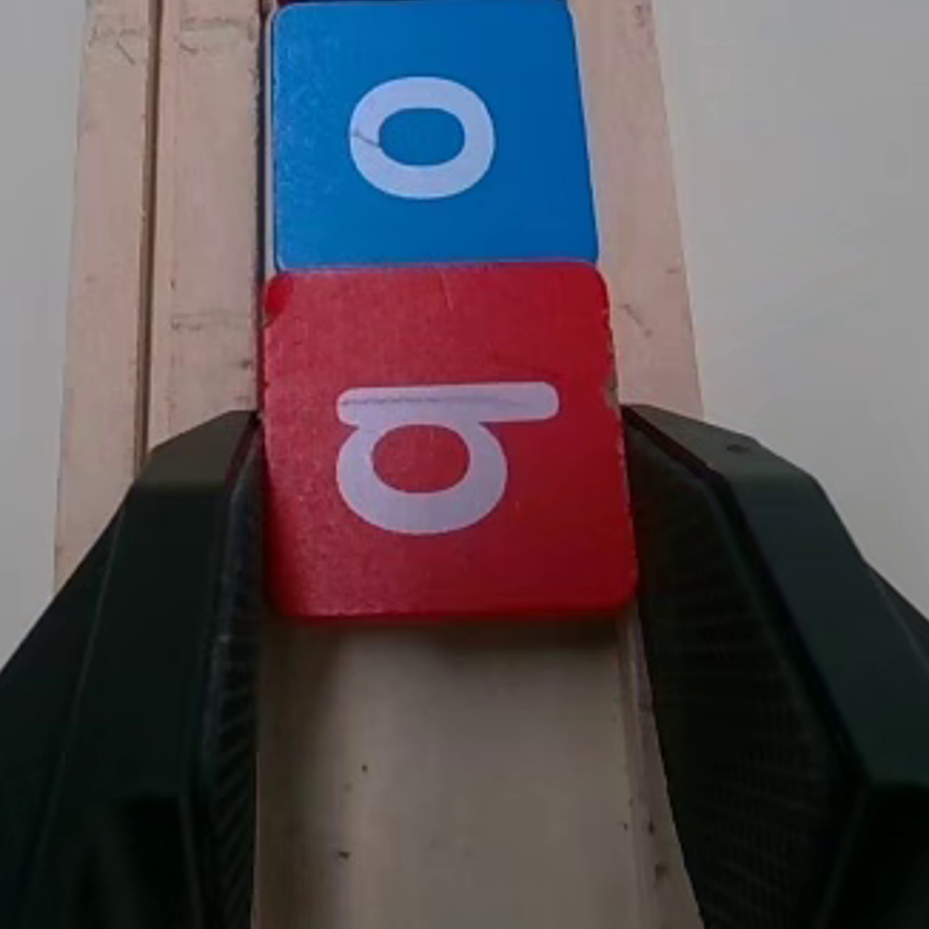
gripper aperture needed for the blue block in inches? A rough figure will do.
1 in
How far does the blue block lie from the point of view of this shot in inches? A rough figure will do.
4 in
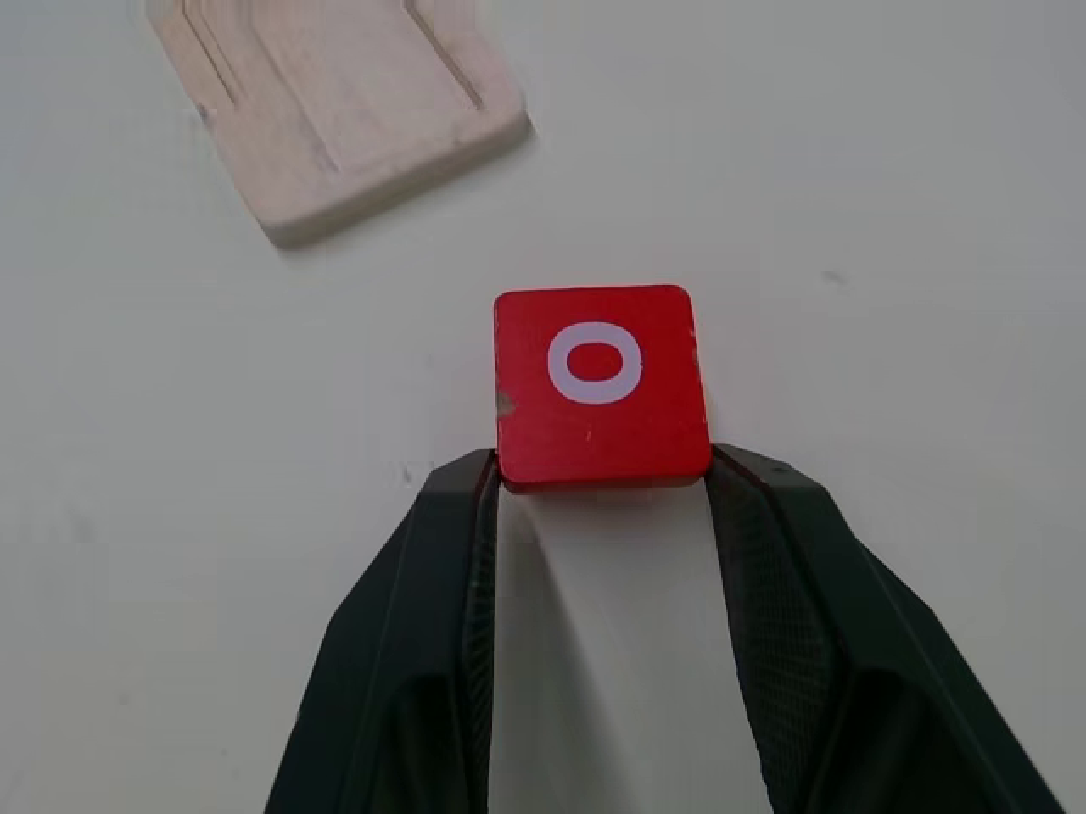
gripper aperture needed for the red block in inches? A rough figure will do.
1 in
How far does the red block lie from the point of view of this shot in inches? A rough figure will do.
4 in
